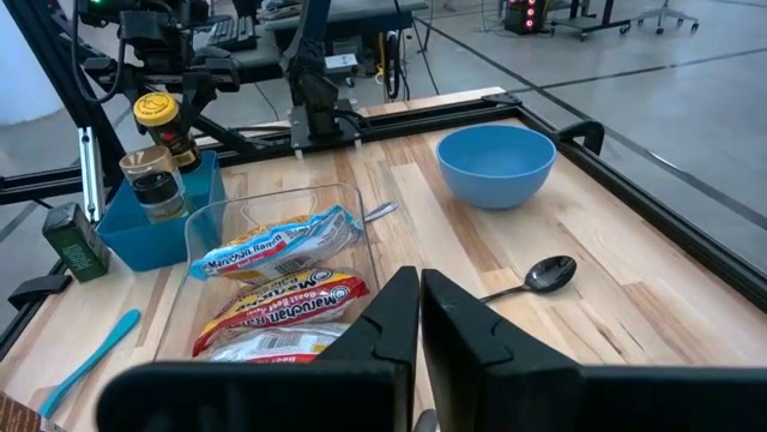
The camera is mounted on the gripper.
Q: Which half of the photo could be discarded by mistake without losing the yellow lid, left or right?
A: Right.
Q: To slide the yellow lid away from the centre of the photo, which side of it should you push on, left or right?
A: Right.
